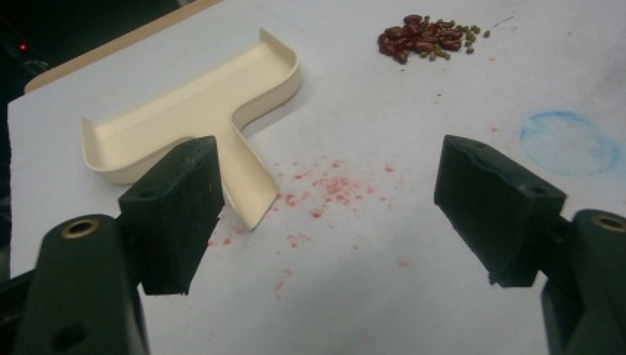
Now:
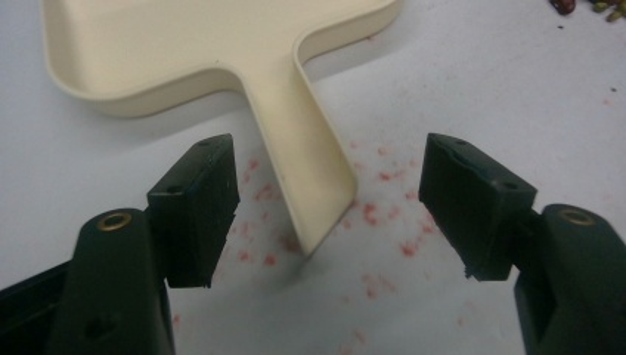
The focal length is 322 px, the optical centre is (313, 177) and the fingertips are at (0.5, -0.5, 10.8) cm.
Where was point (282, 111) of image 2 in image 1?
[231, 157]
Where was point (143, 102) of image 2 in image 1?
[139, 166]
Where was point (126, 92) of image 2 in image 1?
[128, 160]
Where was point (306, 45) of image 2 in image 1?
[240, 115]
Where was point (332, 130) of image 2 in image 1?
[259, 160]
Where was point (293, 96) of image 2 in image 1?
[236, 147]
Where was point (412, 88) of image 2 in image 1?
[312, 124]
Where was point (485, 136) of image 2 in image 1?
[360, 139]
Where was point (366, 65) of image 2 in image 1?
[282, 119]
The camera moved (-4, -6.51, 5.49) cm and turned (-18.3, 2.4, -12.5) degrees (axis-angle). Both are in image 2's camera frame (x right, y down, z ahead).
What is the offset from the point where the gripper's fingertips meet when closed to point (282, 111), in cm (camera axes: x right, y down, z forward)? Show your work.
Same point in image 1: (231, 157)
Lens distortion: small
Corrected for the turn = (231, 157) rotated by (18.3, -2.4, 12.5) degrees = (228, 26)
Disparity in y = 26 − 111 = -85 px
Pixels from centre = 26 − 177 = -151 px
Depth = (focal length × move down − pixels from centre × move ahead) / disparity = (322 × (-6.51) − (-151) × 5.49) / (-85) = (-2096.22 − (-828.99)) / (-85) = -1267.23 / (-85) = 14.9 cm
Right of the camera = (x − centre x) × depth / focal length = (282 − 313) × 14.9 / 322 = -1.4 cm
Down from the camera = (y − centre y) × depth / focal length = (111 − 177) × 14.9 / 322 = -3.1 cm
From the fingertips = (right, down, depth) − fingertips = (-1.4, -3.1, 14.9) − (0.5, -0.5, 10.8) = (-1.9, -2.6, 4.1) cm
Between the fingers? no
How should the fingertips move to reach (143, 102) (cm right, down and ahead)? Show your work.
Same point in image 1: (139, 166)
Lens distortion: small
Corrected for the turn = (139, 166) rotated by (18.3, -2.4, 12.5) degrees = (124, 12)
Disparity in y = 12 − 102 = -90 px
Pixels from centre = 12 − 177 = -165 px
Depth = (focal length × move down − pixels from centre × move ahead) / disparity = (322 × (-6.51) − (-165) × 5.49) / (-90) = (-2096.22 − (-905.85)) / (-90) = -1190.37 / (-90) = 13.2 cm
Right of the camera = (x − centre x) × depth / focal length = (143 − 313) × 13.2 / 322 = -7.0 cm
Down from the camera = (y − centre y) × depth / focal length = (102 − 177) × 13.2 / 322 = -3.1 cm
From the fingertips = (right, down, depth) − fingertips = (-7.0, -3.1, 13.2) − (0.5, -0.5, 10.8) = (-7.5, -2.6, 2.4) cm
Between the fingers? no
